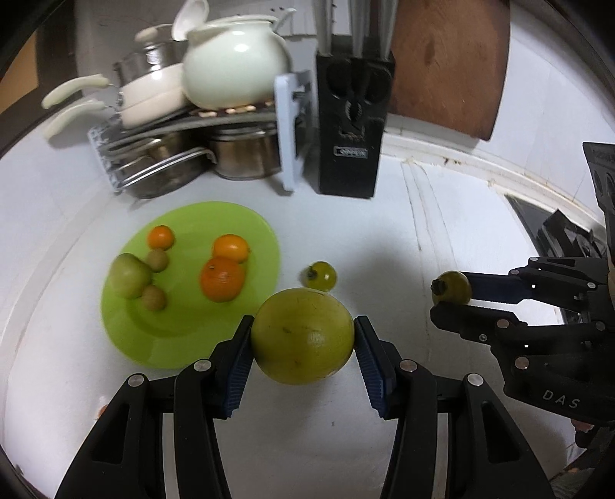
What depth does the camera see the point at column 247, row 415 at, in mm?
151 mm
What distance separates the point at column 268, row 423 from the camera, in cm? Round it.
15 cm
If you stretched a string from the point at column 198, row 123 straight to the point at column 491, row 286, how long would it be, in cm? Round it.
35 cm
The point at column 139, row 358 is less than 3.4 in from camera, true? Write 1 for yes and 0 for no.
0
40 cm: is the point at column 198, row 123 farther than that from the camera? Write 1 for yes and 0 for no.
0
